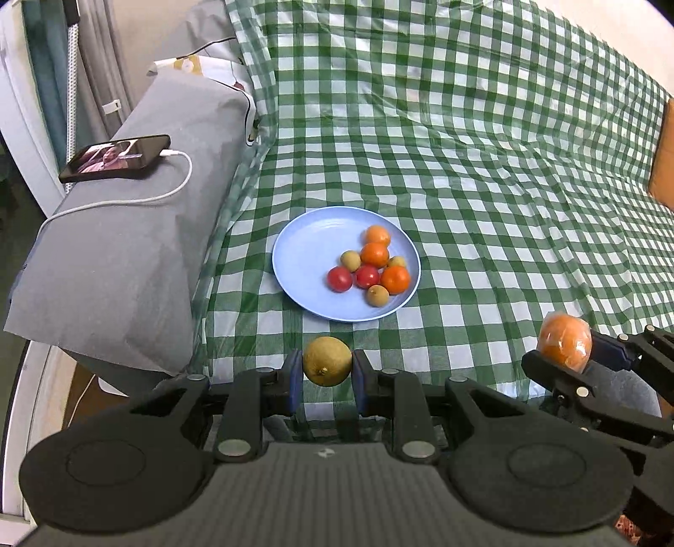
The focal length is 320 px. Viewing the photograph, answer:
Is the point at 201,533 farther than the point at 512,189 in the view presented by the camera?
No

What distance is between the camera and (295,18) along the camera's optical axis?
49.4 cm

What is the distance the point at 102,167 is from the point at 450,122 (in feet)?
2.357

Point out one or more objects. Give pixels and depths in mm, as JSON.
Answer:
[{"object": "grey covered cushion", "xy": [127, 236], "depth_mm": 261}, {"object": "phone", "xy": [115, 157], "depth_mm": 296}, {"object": "checked cloth", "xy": [485, 168], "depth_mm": 599}, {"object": "small yellow-brown fruit", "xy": [327, 361], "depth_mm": 129}, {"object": "light blue plate", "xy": [308, 240], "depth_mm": 443}]

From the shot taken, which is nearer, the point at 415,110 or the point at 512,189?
the point at 512,189

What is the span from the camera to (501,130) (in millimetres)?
659

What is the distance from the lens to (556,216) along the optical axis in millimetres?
528

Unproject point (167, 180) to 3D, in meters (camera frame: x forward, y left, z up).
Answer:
(0.311, 0.183, 0.114)

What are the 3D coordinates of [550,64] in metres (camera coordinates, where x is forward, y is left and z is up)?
(0.509, -0.583, 0.568)

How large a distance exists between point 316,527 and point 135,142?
42.8 centimetres

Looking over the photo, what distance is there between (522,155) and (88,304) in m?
0.878

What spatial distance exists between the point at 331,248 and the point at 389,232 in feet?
0.281

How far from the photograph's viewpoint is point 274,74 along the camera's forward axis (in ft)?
1.868

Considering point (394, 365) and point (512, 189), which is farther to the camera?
point (512, 189)

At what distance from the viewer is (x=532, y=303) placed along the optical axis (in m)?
0.401

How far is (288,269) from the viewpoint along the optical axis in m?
0.409

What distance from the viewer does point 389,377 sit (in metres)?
0.099

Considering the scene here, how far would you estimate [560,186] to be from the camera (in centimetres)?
56.6
